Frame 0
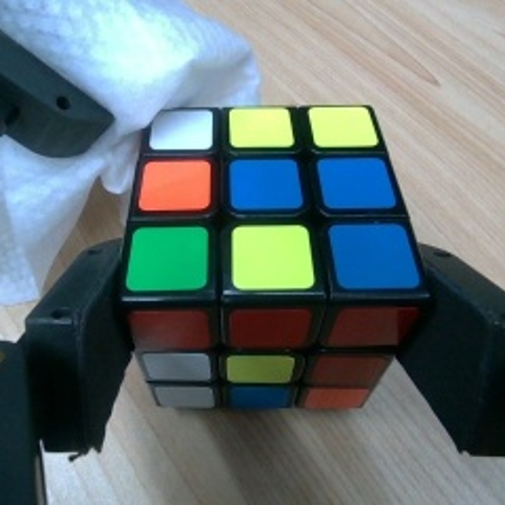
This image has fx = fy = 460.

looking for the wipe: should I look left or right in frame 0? Left
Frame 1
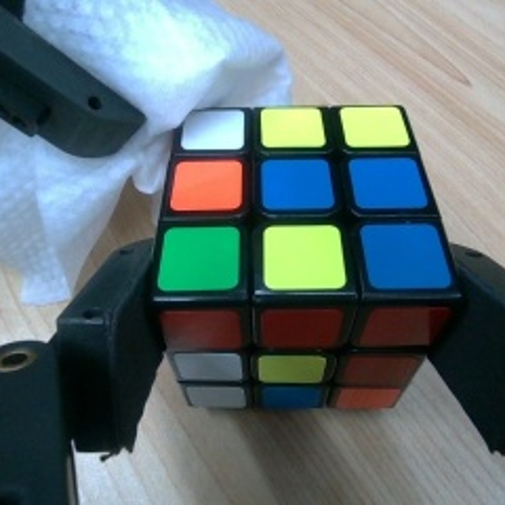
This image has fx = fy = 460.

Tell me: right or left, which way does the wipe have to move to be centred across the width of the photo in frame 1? Right
